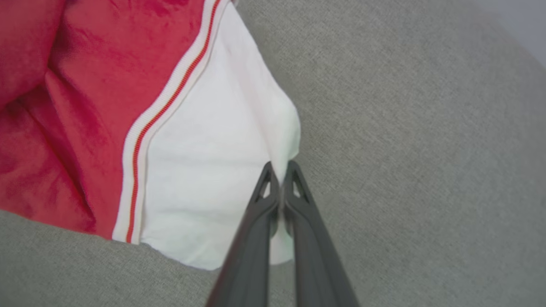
Given the spot at column 97, row 211 and the spot at column 532, row 165, return the one closer to the camera.
the spot at column 97, row 211
Checking: how far is the spot at column 416, row 275 from the spot at column 97, row 211? A rough figure will do.
~240mm
distance camera the spot at column 416, row 275
A rough figure will do.
~177mm
How far does the spot at column 321, row 120 lie from the point of view of this shot? A rough figure will do.
~177mm
Can you see whether the spot at column 184, row 84 or the spot at column 454, row 122 is farther from the camera?
the spot at column 454, row 122
distance from camera to the spot at column 513, row 133? A rough figure will do.
~204mm
